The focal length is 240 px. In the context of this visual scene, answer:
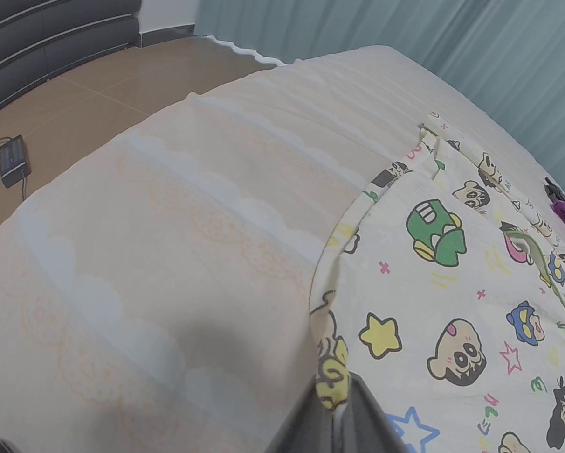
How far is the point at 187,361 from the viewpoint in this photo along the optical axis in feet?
0.250

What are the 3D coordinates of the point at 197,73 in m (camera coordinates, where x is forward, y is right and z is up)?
(1.168, -0.471, 0.799)

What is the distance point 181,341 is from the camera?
0.080 m

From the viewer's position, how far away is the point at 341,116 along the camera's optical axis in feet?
0.762

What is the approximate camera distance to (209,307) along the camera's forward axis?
9.0cm

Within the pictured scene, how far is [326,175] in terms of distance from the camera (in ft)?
0.529

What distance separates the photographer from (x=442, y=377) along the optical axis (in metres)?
0.083

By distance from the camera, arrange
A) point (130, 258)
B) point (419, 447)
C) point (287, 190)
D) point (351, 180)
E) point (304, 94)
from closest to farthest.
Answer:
point (419, 447)
point (130, 258)
point (287, 190)
point (351, 180)
point (304, 94)

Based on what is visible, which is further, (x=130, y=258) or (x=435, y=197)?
(x=435, y=197)

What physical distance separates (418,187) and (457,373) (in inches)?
4.64

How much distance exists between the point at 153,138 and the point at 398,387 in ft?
0.619

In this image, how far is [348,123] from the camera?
227 millimetres

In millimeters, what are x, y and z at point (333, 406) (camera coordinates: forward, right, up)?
(63, 14, -57)

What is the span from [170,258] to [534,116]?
5.830 feet

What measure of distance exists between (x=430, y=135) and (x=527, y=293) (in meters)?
0.206

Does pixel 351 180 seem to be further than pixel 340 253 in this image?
Yes

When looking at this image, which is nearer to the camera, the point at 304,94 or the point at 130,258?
the point at 130,258

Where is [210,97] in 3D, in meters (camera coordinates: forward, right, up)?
(0.194, -0.063, 0.107)

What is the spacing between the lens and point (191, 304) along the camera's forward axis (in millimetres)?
90

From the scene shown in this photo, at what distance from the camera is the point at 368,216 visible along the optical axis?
0.136 metres

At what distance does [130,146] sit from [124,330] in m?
0.107

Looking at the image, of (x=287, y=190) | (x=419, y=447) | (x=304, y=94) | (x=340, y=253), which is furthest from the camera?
(x=304, y=94)

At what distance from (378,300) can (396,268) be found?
0.024 m
